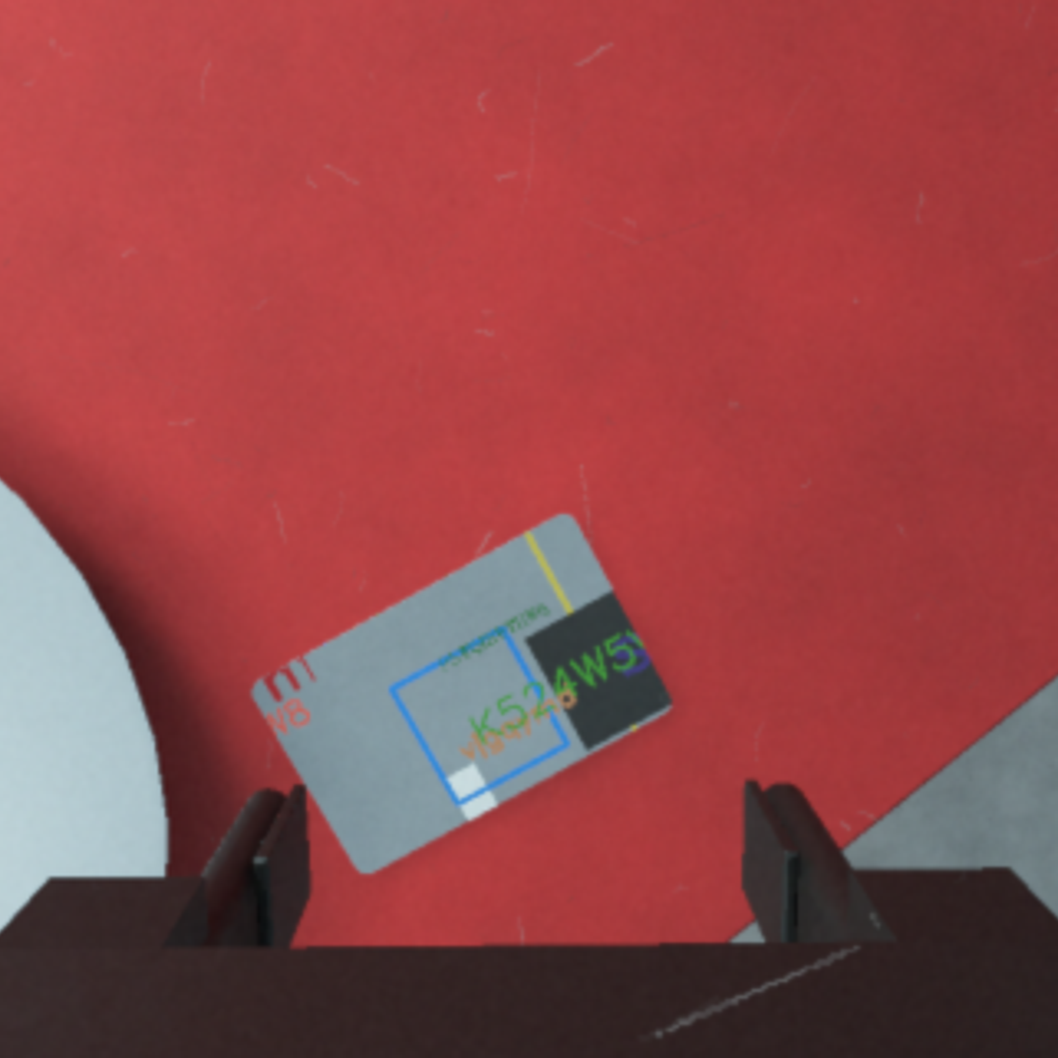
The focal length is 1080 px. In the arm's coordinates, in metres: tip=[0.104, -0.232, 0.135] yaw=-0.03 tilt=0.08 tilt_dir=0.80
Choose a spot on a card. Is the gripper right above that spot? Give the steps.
Card: pixel (463, 693)
Going straight down, the gripper lands at: (499, 677)
Offset right in the image ≈ -0.009 m
Offset up in the image ≈ -0.003 m
Image right, in the arm's axes = (cos(yaw), sin(yaw)) = (cos(-0.03), sin(-0.03)) = (1.000, -0.030)
Image up, in the arm's axes = (-sin(yaw), cos(yaw)) = (0.030, 1.000)
Move = offset right * image right + offset up * image up = -0.009 * (1.000, -0.030) + (-0.003) * (0.030, 1.000) = (-0.009, -0.003) m
Target = tip + move = (0.104, -0.232) + (-0.009, -0.003) = (0.095, -0.235) m
Length of the move = sqrt((-0.009)^2 + (-0.003)^2) = 0.009 m
Lined up (within 0.02 m)? 0.009 < 0.02, so yes
